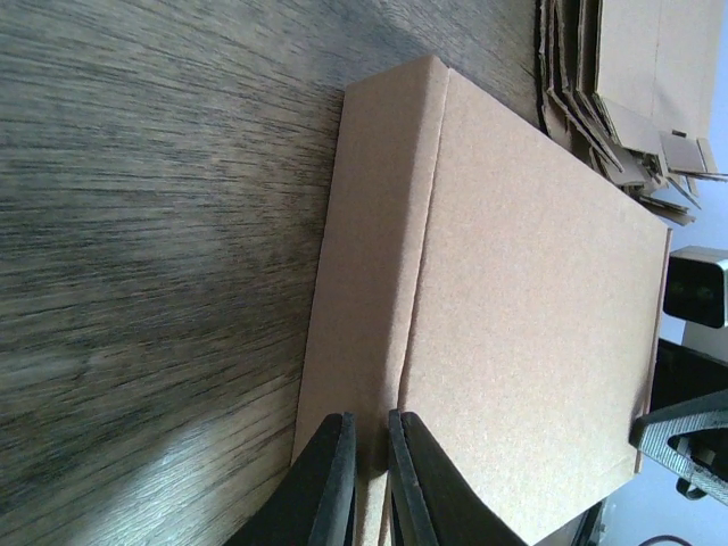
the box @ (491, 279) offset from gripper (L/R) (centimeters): right 3.2
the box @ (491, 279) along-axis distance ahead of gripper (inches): 1.4
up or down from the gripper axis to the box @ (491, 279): up
